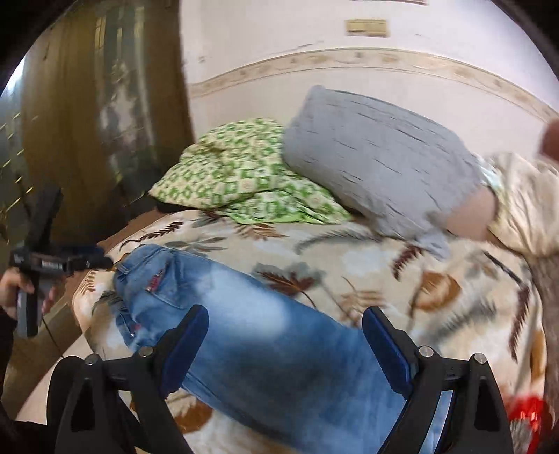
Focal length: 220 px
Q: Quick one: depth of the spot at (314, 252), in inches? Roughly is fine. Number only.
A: 18
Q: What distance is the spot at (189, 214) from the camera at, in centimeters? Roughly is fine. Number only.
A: 66
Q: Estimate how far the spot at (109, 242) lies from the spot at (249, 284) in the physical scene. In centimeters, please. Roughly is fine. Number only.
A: 58
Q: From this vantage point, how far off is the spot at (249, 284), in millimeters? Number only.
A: 330
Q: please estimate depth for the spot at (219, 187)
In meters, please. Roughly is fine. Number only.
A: 0.61
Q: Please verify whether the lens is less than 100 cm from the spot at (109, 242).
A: Yes
